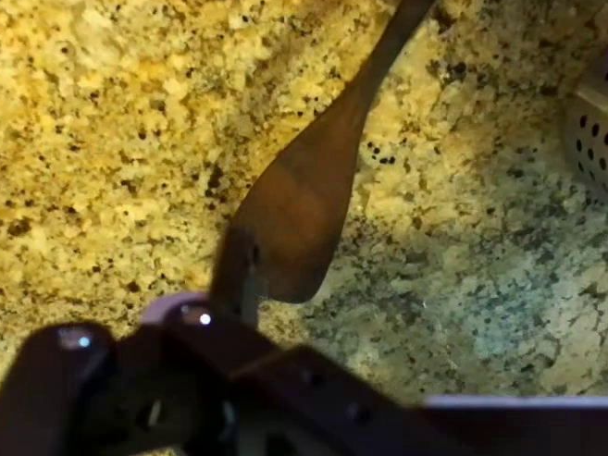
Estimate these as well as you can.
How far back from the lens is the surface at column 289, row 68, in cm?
40.0 centimeters.

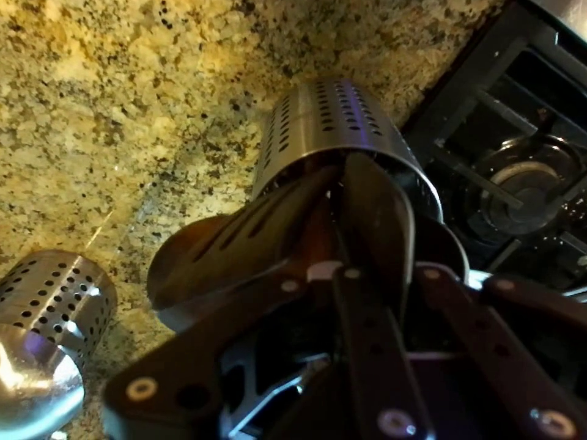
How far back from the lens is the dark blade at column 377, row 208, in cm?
14.1 centimeters.

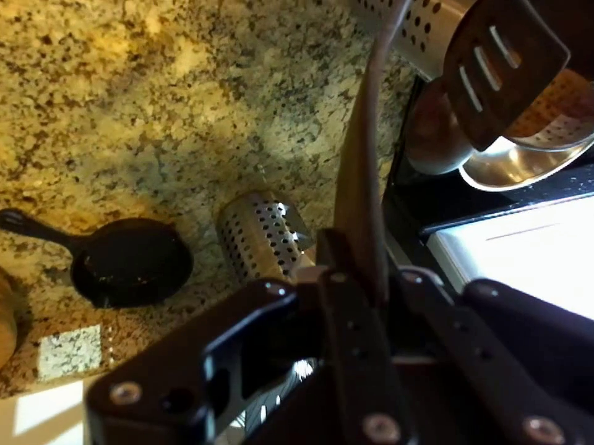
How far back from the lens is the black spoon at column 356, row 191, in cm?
14.6 centimeters.

